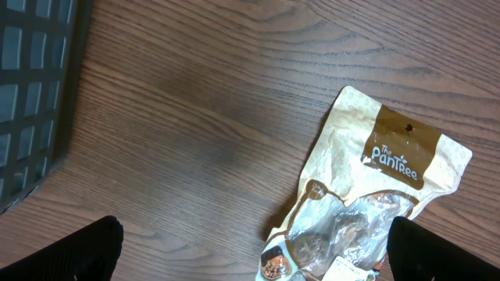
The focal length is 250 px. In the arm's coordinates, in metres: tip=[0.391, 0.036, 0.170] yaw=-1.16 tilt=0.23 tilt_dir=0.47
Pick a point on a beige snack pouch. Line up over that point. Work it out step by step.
Beige snack pouch: pixel (386, 164)
Where the gripper would land: (253, 136)
Gap right in the image: about 0.129 m
Gap up in the image: about -0.021 m
Image right, in the arm's axes = (cos(yaw), sin(yaw)) = (cos(-1.16), sin(-1.16)) = (0.399, -0.917)
Image up, in the arm's axes = (-sin(yaw), cos(yaw)) = (0.917, 0.399)
Move = gap right * image right + gap up * image up = 0.129 * (0.399, -0.917) + (-0.021) * (0.917, 0.399) = (0.032, -0.127) m
Target = tip + move = (0.391, 0.036) + (0.032, -0.127) = (0.423, -0.091) m
Distance to move = sqrt(0.032^2 + (-0.127)^2) = 0.131 m
Already lined up (within 0.02 m)? 0.131 >= 0.02, so no
